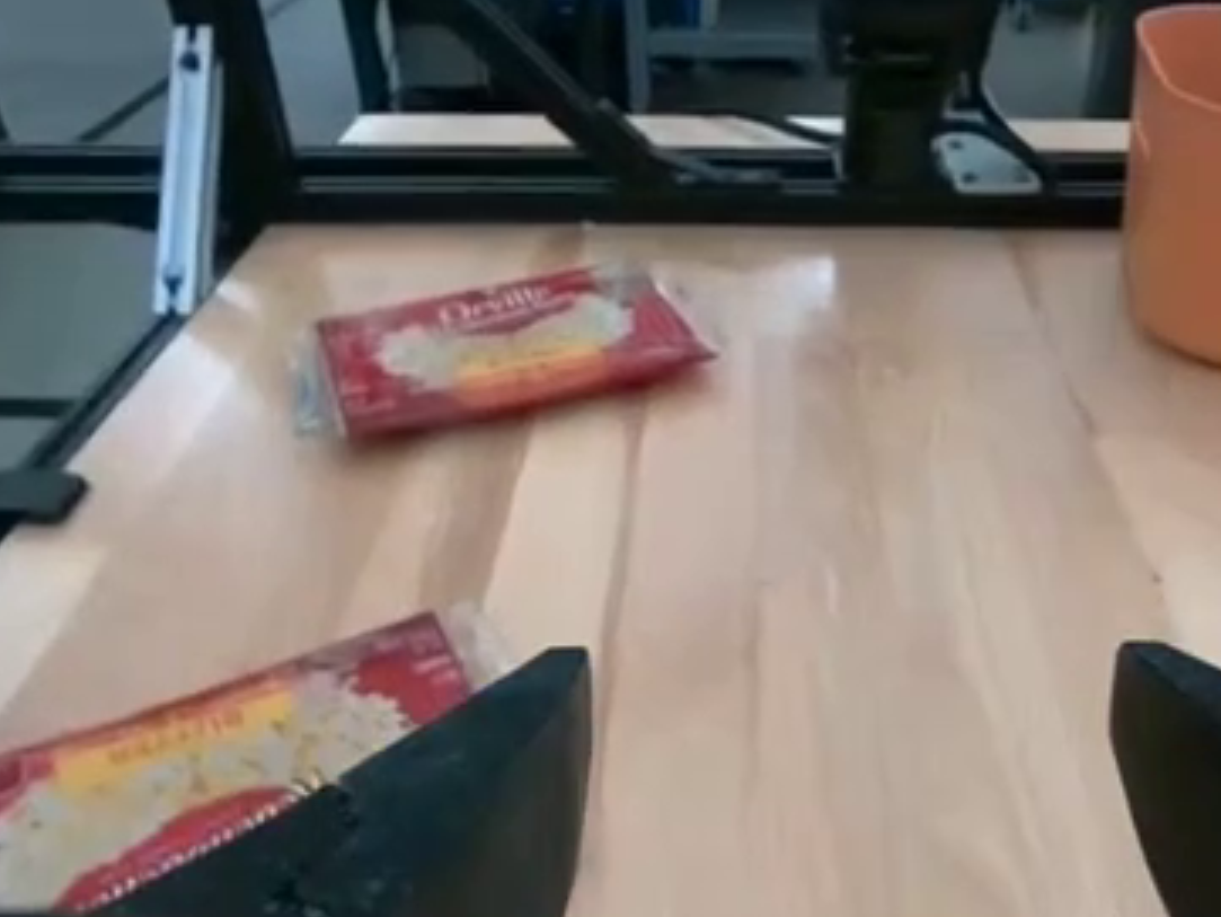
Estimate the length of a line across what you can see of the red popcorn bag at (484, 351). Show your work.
Real span ~ 17.1 cm
Opposite edges: (297, 389), (685, 311)
Span in pixels = sqrt((685 - 297)**2 + (389 - 311)**2) = 396 px
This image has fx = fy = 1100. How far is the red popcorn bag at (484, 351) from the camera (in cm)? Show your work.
Depth = focal length * real span / span in pixels = 1100 * 17.1 / 396 = 47.5 cm
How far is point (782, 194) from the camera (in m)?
0.60
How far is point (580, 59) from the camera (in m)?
2.51
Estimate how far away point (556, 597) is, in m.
0.37
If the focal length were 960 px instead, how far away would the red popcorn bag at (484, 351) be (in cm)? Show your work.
Depth = focal length * real span / span in pixels = 960 * 17.1 / 396 = 41.5 cm
